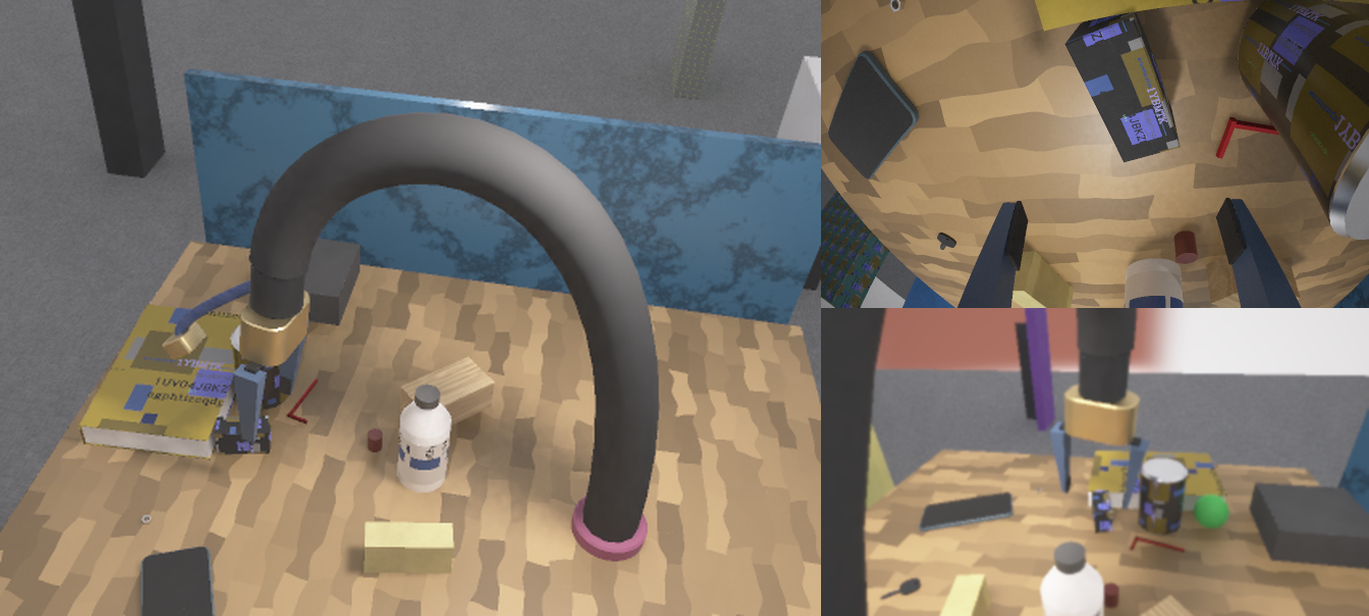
From the viewpoint of this photo, the phone @ (869, 115) is 7.5 inches away.
The image puts point (937, 111) at a depth of 7.5 inches.
Given the box @ (1125, 85) and the block @ (1042, 290), the farther one from the lens is the block.
The can @ (1345, 108) appears at a camera distance of 2.2 inches.
